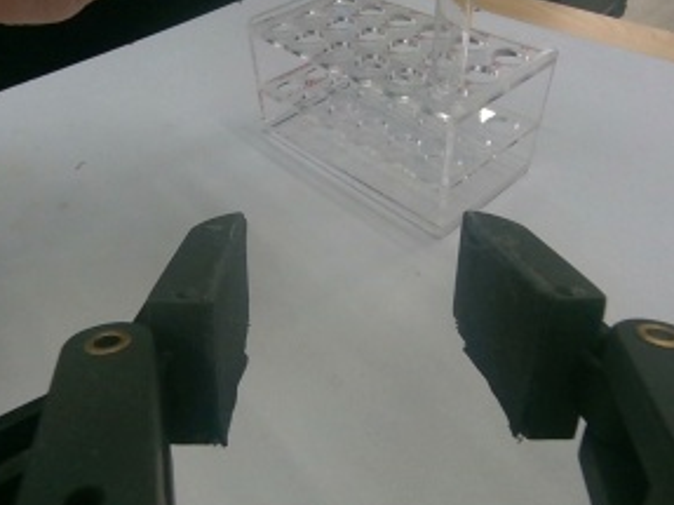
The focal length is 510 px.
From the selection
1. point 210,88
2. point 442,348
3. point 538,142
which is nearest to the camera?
point 442,348

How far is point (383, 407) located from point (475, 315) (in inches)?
4.76

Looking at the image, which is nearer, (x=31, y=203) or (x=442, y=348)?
(x=442, y=348)

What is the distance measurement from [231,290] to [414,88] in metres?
0.18

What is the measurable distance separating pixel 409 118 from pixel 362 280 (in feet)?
0.27

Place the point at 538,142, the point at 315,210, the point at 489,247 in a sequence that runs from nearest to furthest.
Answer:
the point at 489,247 → the point at 315,210 → the point at 538,142

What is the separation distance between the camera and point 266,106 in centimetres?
37.0

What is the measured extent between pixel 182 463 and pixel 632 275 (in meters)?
0.22

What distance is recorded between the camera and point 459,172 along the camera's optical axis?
254 mm

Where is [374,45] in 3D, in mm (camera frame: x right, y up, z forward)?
(20, 110, 274)

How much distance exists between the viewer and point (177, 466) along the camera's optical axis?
0.628 feet

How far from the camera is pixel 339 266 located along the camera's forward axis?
26.0 cm

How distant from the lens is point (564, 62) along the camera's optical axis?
1.290ft

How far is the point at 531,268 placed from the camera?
8.3 centimetres

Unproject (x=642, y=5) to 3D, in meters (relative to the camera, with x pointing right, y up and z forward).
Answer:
(1.221, 0.988, 2.092)

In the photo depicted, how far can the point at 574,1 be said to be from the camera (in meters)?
1.54

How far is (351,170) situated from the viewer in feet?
1.00

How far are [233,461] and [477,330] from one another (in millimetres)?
134

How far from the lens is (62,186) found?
31.9 cm

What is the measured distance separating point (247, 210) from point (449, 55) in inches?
5.34

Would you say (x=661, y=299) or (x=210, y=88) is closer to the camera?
(x=661, y=299)

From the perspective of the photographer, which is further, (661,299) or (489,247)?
(661,299)

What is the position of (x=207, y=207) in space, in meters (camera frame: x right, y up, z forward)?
(-0.076, 0.026, 0.297)
